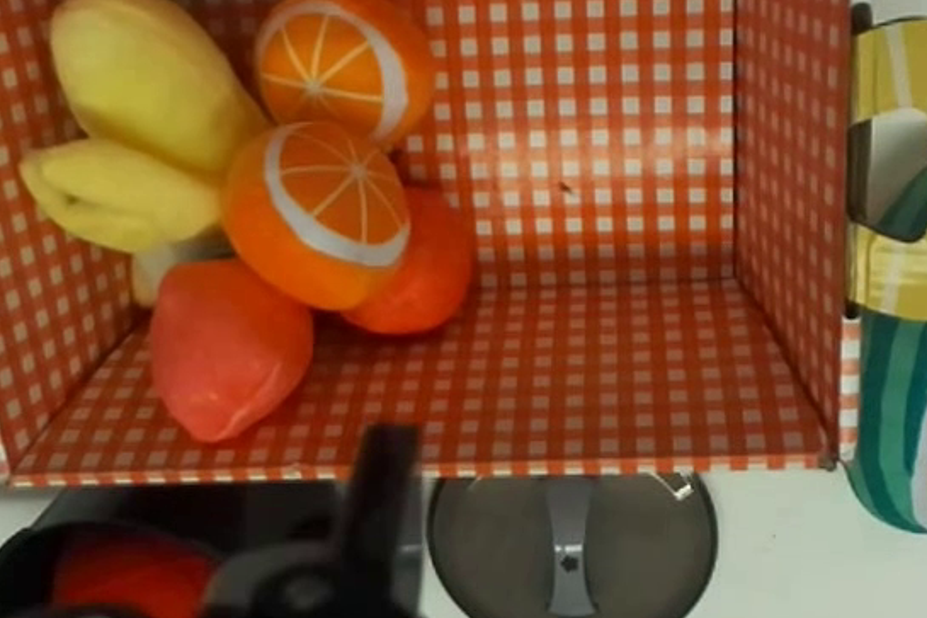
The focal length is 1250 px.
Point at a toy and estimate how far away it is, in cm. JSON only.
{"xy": [310, 181], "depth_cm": 35.5}
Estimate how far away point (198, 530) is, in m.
0.410
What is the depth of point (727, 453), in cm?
36.3
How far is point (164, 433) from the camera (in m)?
0.394
